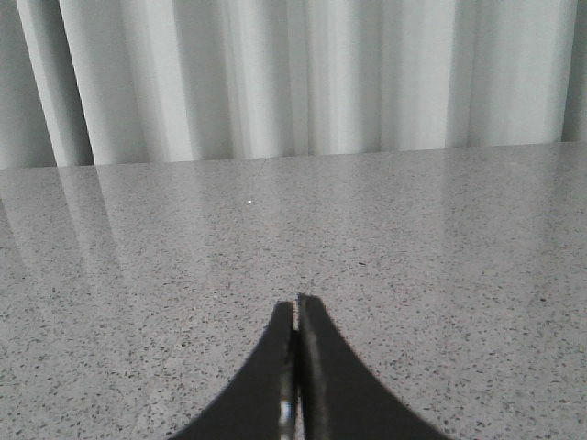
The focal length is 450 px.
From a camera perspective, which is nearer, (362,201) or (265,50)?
(362,201)

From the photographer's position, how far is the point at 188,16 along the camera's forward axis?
64.7cm

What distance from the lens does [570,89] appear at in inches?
26.18

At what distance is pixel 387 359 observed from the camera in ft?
0.84

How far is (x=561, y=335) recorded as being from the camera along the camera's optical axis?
0.27m

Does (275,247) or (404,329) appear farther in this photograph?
(275,247)

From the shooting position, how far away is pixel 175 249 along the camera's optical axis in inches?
16.05

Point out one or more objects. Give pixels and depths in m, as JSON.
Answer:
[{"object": "curtain", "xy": [294, 73], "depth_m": 0.677}]

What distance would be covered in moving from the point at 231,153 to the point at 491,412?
0.60 m

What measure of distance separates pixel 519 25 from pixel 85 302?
63.8 centimetres

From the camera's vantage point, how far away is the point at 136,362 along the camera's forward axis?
0.27 metres

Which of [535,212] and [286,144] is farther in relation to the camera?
[286,144]

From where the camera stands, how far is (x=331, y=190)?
53.7 centimetres

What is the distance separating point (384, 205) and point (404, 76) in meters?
0.28

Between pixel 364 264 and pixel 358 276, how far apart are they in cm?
2.1

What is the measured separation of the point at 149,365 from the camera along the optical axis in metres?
0.26

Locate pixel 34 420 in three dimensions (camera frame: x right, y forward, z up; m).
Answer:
(-0.129, 0.230, -0.107)

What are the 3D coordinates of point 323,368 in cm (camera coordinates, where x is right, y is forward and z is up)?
(0.6, 8.1, -2.8)
